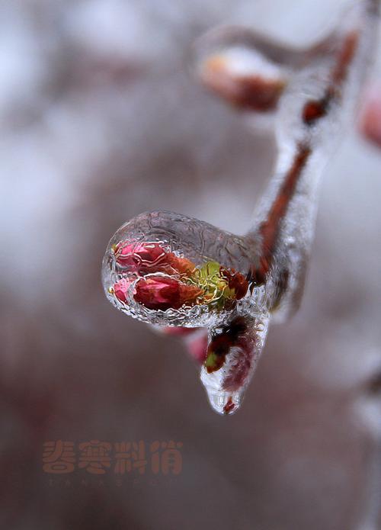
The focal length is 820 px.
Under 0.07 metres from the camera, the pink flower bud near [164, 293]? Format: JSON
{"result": false}
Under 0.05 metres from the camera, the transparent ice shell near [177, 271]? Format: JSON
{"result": false}
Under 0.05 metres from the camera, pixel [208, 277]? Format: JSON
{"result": false}
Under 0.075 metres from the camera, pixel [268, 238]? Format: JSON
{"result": false}
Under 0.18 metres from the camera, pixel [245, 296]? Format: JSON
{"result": true}
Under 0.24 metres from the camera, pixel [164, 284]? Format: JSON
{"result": true}
